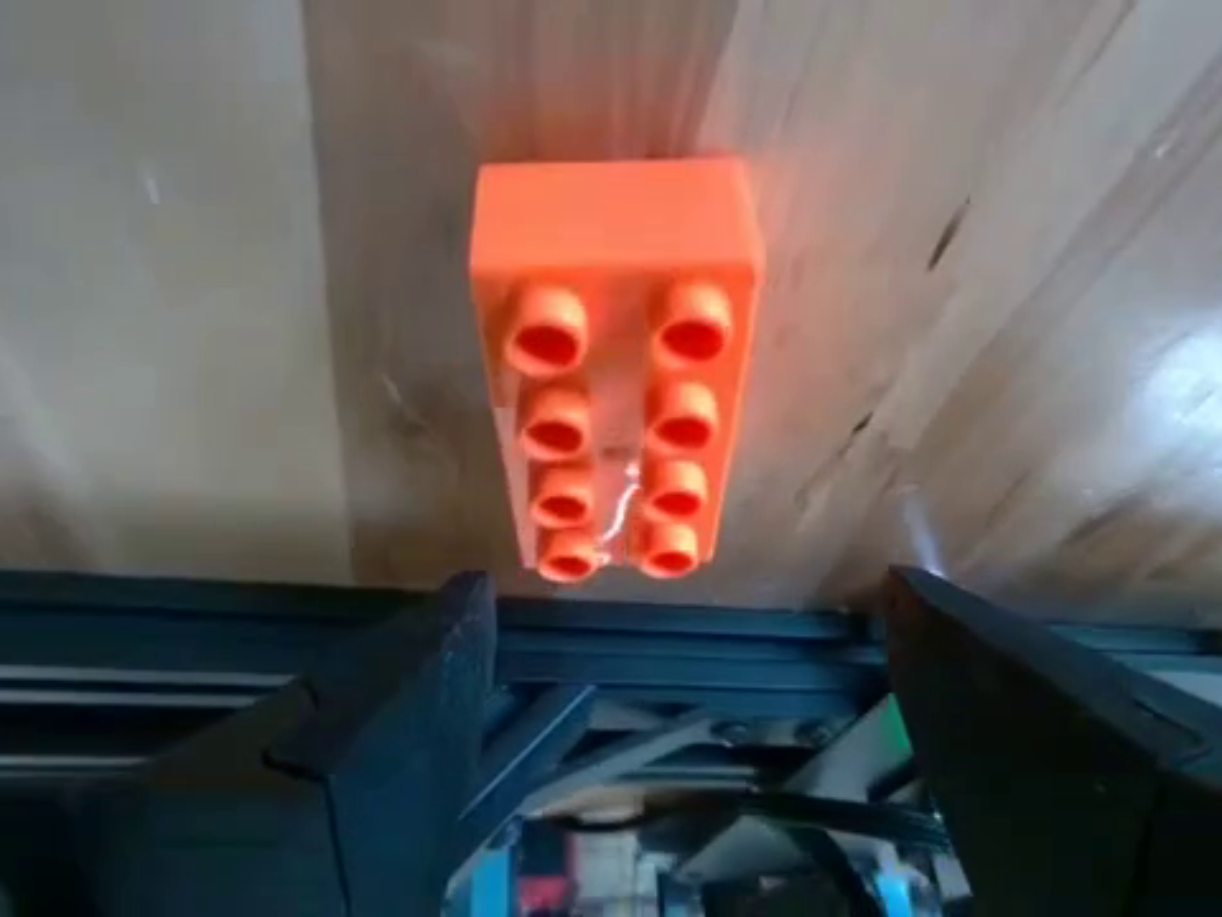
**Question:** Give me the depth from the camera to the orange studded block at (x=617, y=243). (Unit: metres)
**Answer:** 0.090 metres

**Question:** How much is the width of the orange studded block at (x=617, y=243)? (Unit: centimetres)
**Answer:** 3.1 centimetres

